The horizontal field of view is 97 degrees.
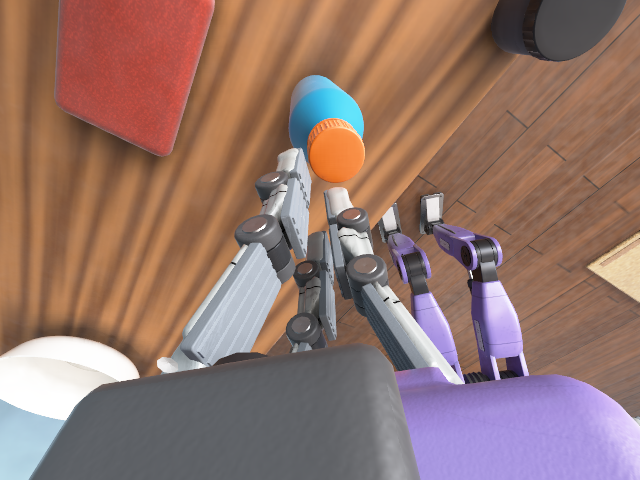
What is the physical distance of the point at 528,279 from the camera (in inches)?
63.69

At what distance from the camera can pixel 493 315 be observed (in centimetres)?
83.0

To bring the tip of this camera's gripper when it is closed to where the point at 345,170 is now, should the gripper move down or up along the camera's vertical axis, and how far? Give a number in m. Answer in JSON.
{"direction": "up", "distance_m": 0.030}

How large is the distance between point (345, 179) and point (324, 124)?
0.107 ft

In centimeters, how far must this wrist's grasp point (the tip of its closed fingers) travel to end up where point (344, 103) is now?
9.0

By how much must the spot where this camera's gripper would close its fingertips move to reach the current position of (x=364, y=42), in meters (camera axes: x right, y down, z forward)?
(0.044, -0.195, 0.140)

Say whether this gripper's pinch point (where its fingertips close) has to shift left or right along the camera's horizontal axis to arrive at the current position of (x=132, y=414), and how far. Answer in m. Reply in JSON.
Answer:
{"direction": "left", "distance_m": 0.019}

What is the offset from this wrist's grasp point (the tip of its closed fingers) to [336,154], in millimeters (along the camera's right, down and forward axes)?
(7, -38, 3)

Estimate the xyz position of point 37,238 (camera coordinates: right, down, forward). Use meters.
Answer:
(-0.426, -0.002, 0.428)

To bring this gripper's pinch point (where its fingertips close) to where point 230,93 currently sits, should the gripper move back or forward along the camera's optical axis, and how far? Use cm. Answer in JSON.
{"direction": "forward", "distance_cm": 16.5}

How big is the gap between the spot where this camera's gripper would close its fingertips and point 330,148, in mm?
41

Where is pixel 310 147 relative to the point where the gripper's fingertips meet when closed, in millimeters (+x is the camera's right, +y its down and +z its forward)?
(-8, -41, 0)

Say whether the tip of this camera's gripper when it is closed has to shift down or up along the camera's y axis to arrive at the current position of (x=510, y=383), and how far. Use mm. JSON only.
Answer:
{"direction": "down", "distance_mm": 29}

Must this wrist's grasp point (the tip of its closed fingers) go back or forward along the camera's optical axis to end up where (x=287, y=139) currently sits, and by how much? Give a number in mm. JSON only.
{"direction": "forward", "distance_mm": 196}

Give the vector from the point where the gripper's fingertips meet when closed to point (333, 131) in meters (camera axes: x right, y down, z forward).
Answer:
(0.005, -0.048, -0.004)

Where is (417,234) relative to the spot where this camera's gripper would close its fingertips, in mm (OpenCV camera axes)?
(481, -18, 1255)

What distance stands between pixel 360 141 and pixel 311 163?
29mm

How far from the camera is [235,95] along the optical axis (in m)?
0.320

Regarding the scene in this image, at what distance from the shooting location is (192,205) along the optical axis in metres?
0.402

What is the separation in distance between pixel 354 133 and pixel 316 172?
0.029 meters
